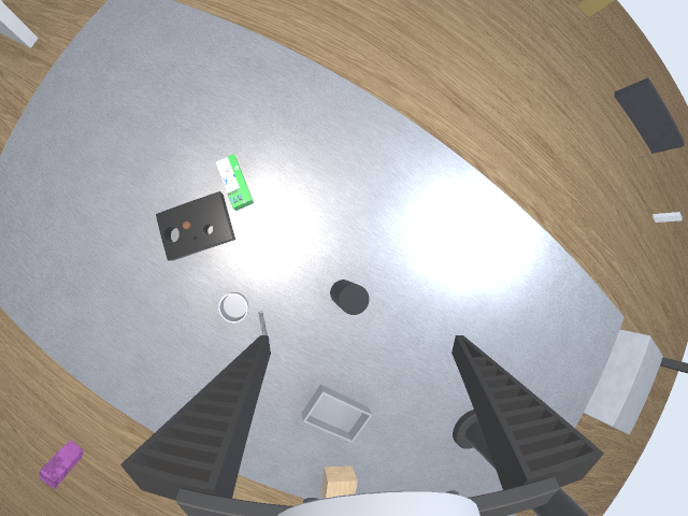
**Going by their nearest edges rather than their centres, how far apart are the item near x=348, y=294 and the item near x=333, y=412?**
5in

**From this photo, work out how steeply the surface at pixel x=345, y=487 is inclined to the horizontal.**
1°

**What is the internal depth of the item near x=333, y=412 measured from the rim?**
1in

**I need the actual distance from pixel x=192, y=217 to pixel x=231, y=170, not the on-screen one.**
4in

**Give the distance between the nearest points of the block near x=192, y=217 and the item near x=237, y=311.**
3in

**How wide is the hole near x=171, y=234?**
1in

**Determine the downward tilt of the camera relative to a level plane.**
79°

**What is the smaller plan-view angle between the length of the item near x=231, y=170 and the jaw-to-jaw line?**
66°

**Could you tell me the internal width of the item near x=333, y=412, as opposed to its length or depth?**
2in

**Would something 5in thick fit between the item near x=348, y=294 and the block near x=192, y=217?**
yes

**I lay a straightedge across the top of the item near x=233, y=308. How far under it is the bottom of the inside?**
1in

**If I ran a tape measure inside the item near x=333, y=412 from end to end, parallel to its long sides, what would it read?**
4in

